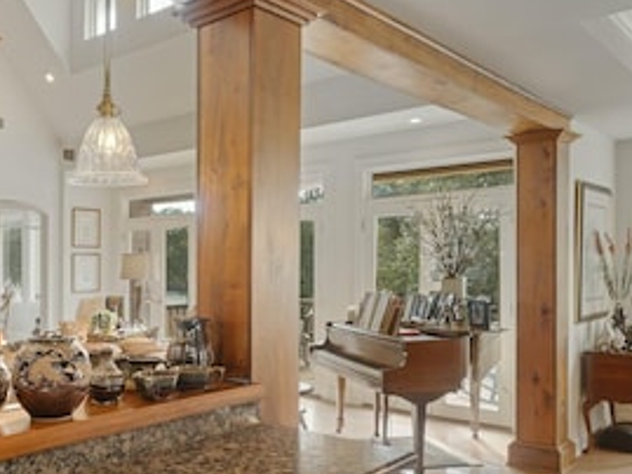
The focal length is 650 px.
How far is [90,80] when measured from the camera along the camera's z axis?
6787mm

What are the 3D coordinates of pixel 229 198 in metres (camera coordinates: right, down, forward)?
(-0.32, -0.14, 2.29)

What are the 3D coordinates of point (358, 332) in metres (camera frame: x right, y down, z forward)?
(0.26, 0.66, 4.53)

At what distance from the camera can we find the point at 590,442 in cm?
547

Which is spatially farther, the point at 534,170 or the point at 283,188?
the point at 534,170

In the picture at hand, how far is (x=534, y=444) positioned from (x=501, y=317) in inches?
53.6

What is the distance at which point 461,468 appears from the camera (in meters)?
4.77

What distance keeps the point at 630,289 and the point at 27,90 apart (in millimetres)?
6609

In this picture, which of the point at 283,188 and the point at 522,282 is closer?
the point at 283,188

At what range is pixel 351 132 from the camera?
6149 millimetres

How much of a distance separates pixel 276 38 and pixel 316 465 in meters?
1.47

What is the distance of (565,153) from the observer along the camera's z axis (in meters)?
5.03

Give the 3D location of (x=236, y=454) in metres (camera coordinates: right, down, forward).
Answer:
(-0.24, 0.62, 1.81)

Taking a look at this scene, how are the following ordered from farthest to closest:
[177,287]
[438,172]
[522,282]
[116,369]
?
[177,287], [438,172], [522,282], [116,369]

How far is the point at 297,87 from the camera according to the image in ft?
7.97

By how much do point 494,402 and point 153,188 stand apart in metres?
4.74

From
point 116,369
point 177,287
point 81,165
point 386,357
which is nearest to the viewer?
point 116,369

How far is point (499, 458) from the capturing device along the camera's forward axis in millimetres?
5083

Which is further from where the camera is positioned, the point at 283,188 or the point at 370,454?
the point at 283,188

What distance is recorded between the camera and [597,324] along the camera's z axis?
575 centimetres

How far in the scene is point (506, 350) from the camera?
19.5ft

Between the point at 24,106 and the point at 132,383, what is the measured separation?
20.9 feet

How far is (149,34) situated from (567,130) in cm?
360
